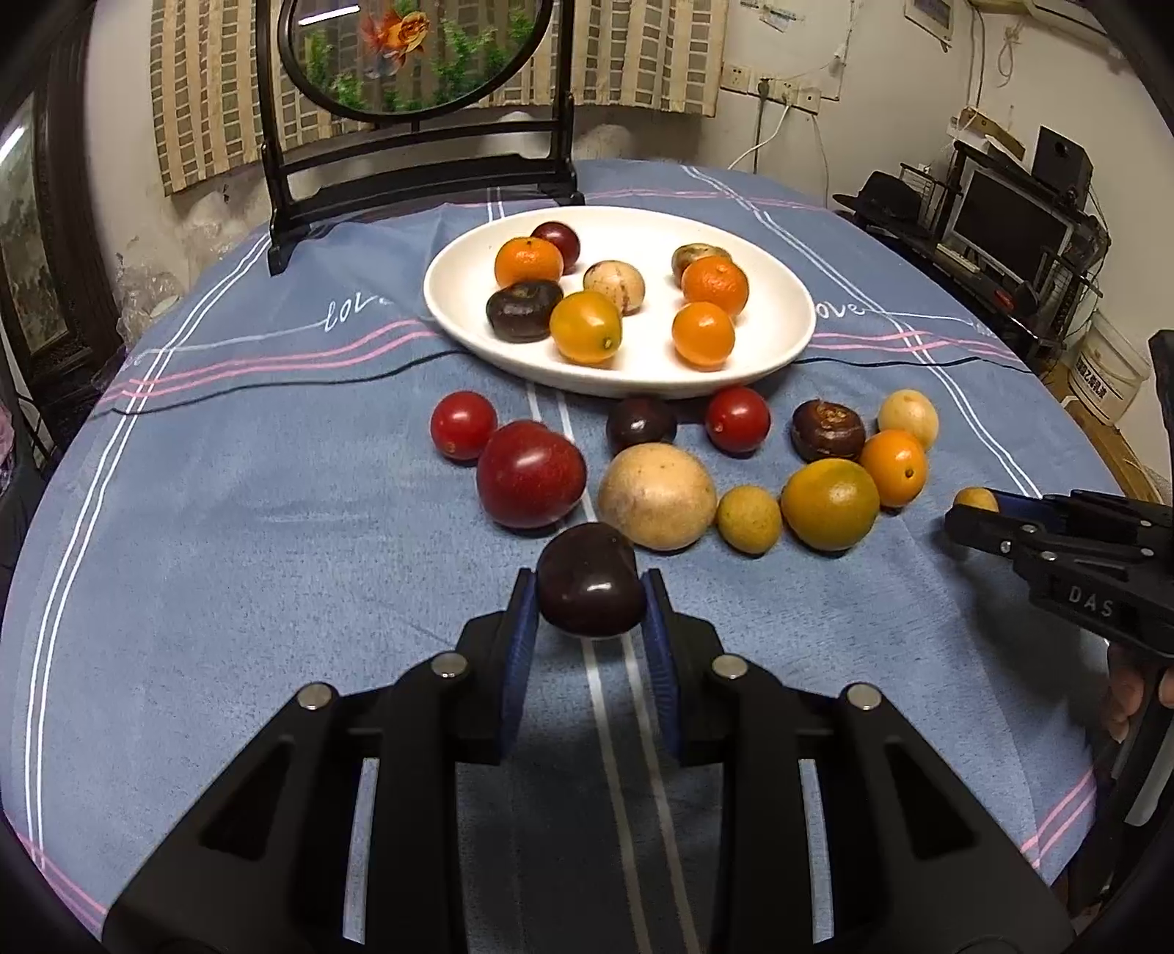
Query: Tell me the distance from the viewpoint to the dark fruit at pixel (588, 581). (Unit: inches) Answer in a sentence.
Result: The z-distance from the camera to the dark fruit at pixel (588, 581) is 4.2 in.
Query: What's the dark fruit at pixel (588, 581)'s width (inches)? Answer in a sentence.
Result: Side to side, the width of the dark fruit at pixel (588, 581) is about 1.0 in.
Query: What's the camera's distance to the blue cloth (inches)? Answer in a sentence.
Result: Seen from the camera, the blue cloth lies at a depth of 6.3 in.
